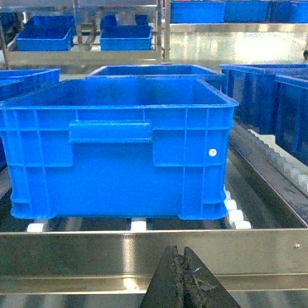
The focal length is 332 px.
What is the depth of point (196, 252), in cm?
41.7
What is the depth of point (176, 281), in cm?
8.2
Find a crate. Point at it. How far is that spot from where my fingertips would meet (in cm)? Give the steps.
Where the fingertips would meet: at (172, 259), depth ~ 10.1 cm
Crate: at (113, 145), depth ~ 42.0 cm
Ahead = object depth - fingertip depth = 42.0 - 10.1 = 31.9 cm
Right of the fingertips ~ -4.5 cm
Down from the fingertips ~ -7.3 cm
Distance = sqrt(ahead**2 + right**2 + down**2) = sqrt(31.9**2 + (-4.5)**2 + (-7.3)**2) = 33.0 cm
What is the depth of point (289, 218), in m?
0.465
